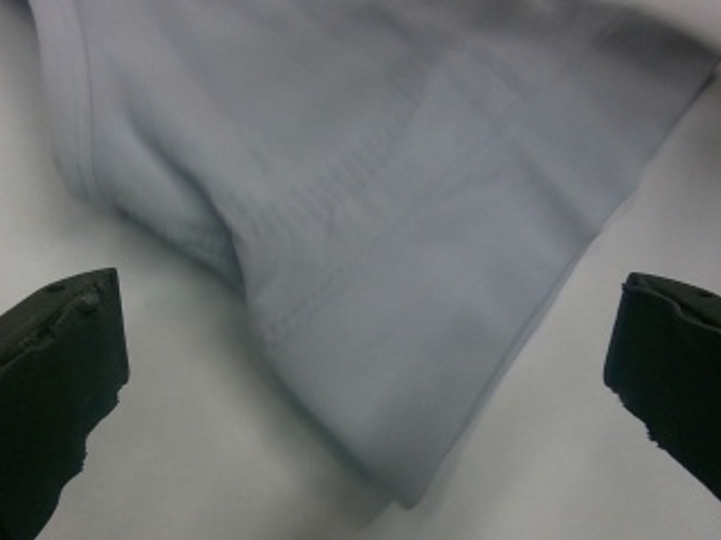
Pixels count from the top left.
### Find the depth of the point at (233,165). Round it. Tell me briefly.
Close to 15 centimeters.

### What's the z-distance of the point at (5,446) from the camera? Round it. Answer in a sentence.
I'd estimate 6 centimeters.

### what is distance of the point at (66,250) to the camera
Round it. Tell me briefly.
Roughly 16 centimeters from the viewpoint.

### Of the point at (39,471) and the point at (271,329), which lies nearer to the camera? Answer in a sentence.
The point at (39,471) is nearer the lens.

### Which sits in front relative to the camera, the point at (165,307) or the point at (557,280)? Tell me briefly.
The point at (165,307), it seems.

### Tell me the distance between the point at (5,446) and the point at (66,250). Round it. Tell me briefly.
Estimated: 12 centimeters.

